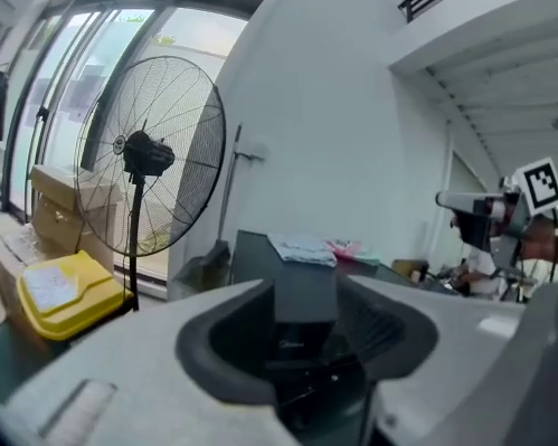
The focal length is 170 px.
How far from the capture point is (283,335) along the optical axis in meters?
0.27

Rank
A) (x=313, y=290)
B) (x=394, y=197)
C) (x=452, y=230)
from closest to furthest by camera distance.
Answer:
1. (x=313, y=290)
2. (x=394, y=197)
3. (x=452, y=230)

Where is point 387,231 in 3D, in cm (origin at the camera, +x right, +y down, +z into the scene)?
(89.7, 9.8, 124.9)

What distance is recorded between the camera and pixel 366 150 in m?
1.03

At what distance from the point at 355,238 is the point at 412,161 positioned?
34.83 inches

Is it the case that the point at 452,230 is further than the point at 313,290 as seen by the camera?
Yes

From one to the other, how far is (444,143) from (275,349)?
7.627ft

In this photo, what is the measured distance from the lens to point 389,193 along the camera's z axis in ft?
3.81

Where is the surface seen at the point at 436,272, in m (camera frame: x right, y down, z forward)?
(2.065, 0.750, 1.700)

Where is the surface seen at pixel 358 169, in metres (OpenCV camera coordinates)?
(0.550, -0.365, 1.047)

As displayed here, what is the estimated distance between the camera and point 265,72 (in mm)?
766

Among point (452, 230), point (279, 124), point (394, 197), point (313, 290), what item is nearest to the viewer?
point (313, 290)

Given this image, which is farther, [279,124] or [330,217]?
[330,217]

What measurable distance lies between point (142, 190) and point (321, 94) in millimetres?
1131

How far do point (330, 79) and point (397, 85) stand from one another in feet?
2.38

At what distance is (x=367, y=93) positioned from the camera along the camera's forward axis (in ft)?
3.01

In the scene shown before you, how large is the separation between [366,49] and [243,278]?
68.39 inches

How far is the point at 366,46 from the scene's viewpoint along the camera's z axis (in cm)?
80.2

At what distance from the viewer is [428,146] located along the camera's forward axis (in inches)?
45.92

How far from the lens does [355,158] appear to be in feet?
3.35

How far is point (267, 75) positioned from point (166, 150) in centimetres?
71.7

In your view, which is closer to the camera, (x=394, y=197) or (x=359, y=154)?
(x=359, y=154)

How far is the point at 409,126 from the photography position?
1.06 meters
